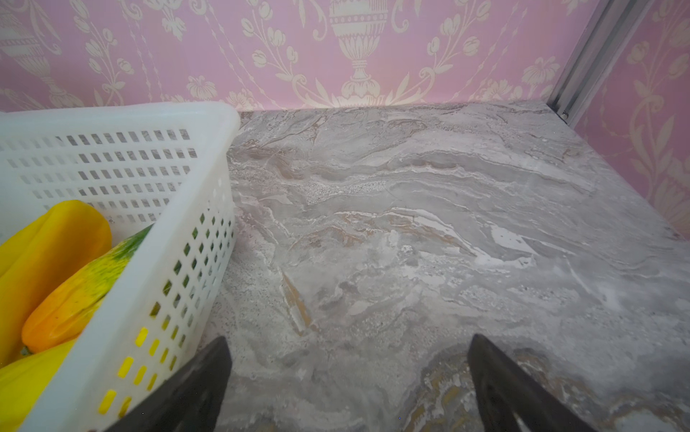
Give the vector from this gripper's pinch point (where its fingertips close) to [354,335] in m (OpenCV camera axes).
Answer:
(0.006, 0.031, 0.074)

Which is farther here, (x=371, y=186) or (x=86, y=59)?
(x=86, y=59)

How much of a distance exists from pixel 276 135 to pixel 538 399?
1.171 feet

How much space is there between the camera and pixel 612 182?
0.247 m

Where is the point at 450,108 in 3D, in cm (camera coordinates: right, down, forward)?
(15.6, -14.4, 36.6)

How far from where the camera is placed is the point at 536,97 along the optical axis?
397mm

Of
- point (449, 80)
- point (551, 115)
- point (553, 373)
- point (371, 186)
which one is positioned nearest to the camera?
point (553, 373)

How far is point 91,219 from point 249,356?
7.07 inches

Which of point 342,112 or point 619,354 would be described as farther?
point 342,112

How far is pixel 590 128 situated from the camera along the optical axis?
359 millimetres

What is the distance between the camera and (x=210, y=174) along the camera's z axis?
16.0cm

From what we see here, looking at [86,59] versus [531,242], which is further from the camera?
[86,59]

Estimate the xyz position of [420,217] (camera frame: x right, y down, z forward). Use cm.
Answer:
(7.1, 0.7, 23.3)

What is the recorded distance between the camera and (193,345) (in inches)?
6.43

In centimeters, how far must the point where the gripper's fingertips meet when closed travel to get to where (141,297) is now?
9.2

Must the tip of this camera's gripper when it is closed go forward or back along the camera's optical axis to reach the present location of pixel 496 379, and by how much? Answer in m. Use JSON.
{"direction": "back", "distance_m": 0.018}

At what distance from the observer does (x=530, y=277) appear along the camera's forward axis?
18.8cm

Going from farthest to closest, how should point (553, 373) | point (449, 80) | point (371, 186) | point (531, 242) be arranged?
point (449, 80)
point (371, 186)
point (531, 242)
point (553, 373)

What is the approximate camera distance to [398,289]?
18.8 cm

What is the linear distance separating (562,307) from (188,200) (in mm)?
257

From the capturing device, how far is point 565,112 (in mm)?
381

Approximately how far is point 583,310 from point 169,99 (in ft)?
2.010

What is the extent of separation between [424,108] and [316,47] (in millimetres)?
186

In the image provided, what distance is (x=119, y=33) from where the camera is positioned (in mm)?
372

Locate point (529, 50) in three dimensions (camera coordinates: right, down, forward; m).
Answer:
(0.266, -0.218, 0.353)

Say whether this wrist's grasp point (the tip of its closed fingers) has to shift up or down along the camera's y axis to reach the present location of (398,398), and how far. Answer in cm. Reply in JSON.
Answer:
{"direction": "down", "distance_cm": 5.5}

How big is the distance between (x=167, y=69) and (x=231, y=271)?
39.1 centimetres
